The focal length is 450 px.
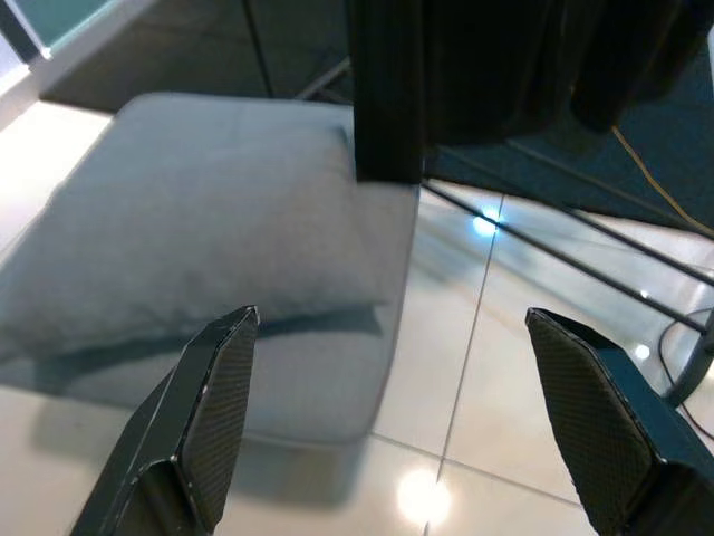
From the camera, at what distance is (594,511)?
8.5 centimetres

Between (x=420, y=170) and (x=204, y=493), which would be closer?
(x=204, y=493)

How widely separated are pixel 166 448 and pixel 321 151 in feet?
1.606

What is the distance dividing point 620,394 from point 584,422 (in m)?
0.014

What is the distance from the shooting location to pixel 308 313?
0.465 meters

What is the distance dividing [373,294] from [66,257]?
1.022 feet

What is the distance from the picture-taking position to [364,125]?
53.8 cm

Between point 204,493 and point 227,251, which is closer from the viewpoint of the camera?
point 204,493

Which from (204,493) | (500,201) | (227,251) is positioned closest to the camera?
(204,493)

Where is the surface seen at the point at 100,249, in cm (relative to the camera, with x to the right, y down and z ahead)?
(-25.9, -1.3, 45.6)

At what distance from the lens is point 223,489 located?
0.084 meters

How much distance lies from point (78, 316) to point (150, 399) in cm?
44.1

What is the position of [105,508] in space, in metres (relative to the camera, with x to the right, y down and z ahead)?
(-0.034, 0.033, 0.061)

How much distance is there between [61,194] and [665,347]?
0.946m

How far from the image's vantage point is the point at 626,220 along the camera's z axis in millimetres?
916

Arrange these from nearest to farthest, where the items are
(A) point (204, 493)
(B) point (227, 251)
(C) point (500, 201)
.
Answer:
(A) point (204, 493) < (B) point (227, 251) < (C) point (500, 201)

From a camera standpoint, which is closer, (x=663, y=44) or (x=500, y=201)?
(x=663, y=44)

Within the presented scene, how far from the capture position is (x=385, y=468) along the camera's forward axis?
729 mm

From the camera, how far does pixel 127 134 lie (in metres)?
0.772

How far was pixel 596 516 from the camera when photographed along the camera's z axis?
84 mm

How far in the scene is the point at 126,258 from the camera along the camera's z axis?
44.9 cm

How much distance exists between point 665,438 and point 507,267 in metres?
0.883

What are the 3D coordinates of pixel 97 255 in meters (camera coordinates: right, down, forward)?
(-0.260, -0.007, 0.452)
